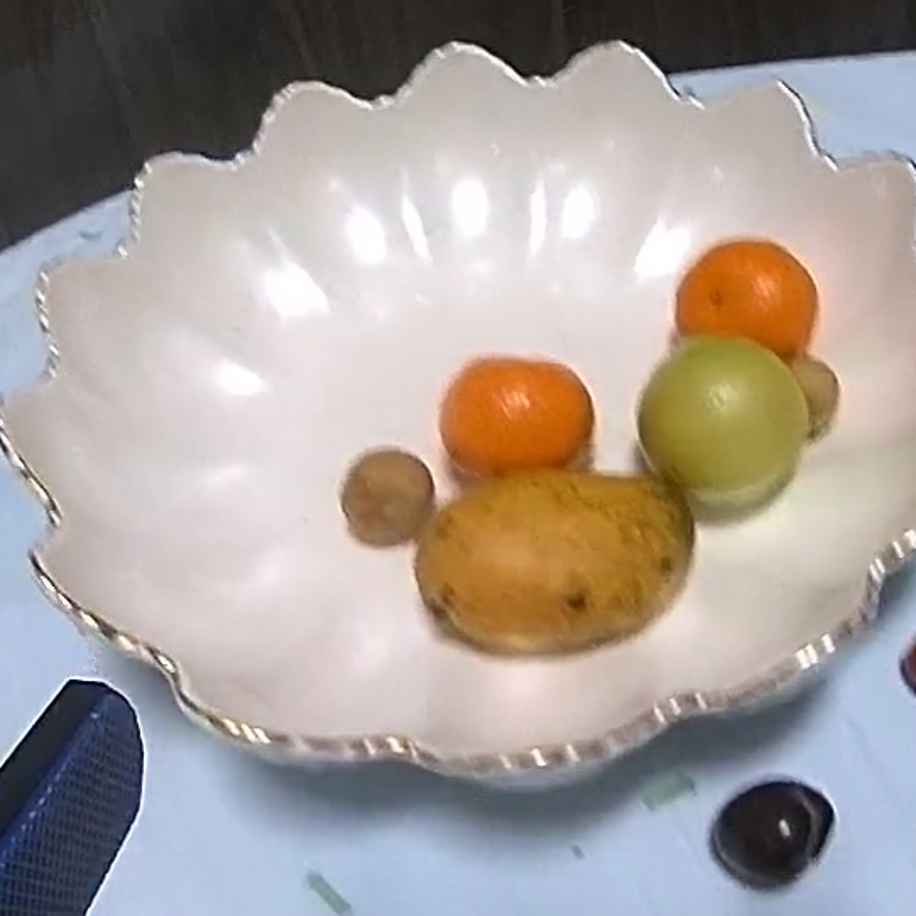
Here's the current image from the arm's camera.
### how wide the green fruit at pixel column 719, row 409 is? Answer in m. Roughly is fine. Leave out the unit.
0.05

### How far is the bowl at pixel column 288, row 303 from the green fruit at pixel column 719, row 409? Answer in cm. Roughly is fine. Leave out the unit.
17

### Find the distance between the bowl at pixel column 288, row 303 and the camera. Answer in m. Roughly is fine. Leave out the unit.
0.37

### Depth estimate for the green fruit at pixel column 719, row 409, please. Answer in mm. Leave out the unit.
277

